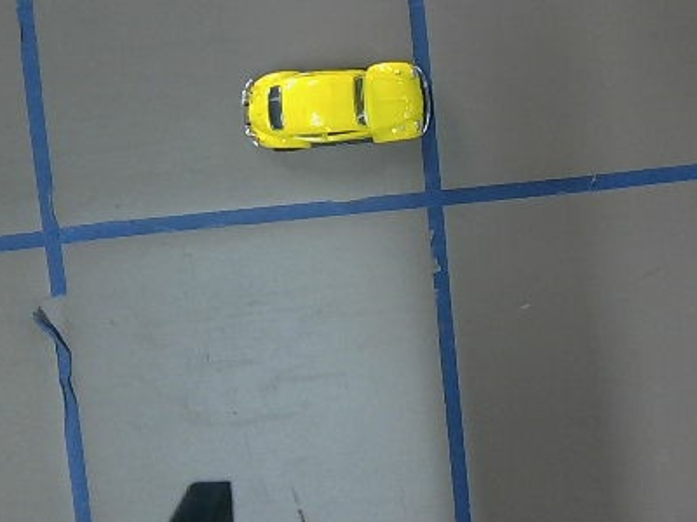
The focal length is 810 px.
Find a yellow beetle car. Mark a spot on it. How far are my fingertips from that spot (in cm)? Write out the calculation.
Where the fingertips would meet: at (473, 500), depth ≈ 16.0 cm
Yellow beetle car: at (295, 108), depth ≈ 46.2 cm
Forward = object depth - fingertip depth = 46.2 - 16.0 = 30.2 cm
Right of the fingertips ≈ -8.0 cm
Down from the fingertips ≈ -11.5 cm
Total distance = √(forward² + right² + down²) = √(30.2² + (-8.0)² + (-11.5)²) = 33.3 cm
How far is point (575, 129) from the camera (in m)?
0.508
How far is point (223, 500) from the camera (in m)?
0.140
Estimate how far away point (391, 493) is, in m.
0.516
